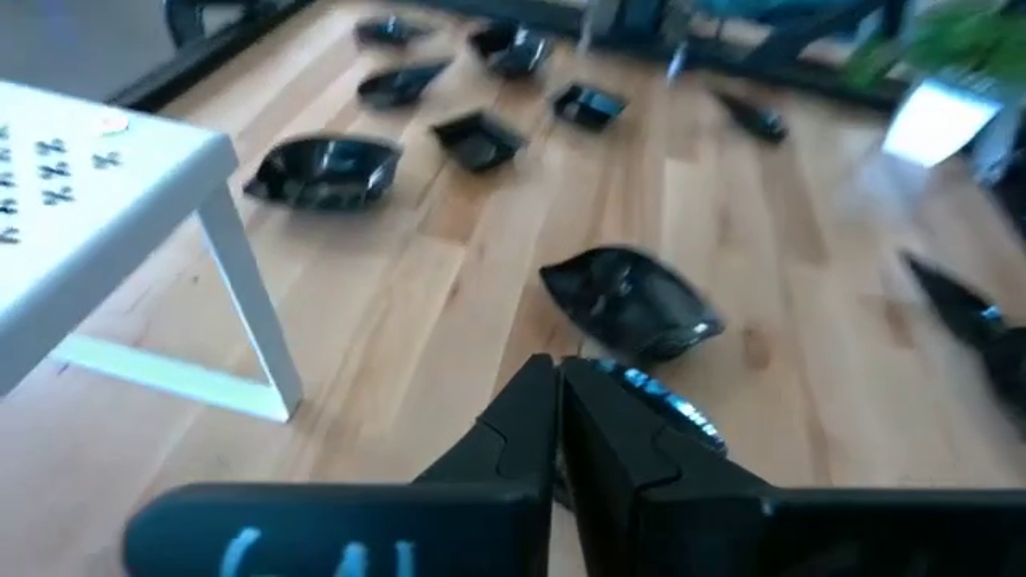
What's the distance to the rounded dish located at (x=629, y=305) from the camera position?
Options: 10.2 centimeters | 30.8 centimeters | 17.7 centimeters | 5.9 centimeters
30.8 centimeters
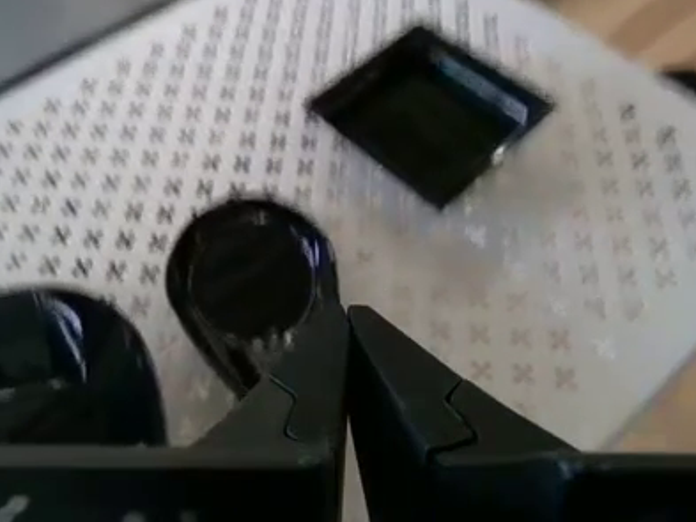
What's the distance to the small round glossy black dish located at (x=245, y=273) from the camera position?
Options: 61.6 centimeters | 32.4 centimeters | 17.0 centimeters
17.0 centimeters
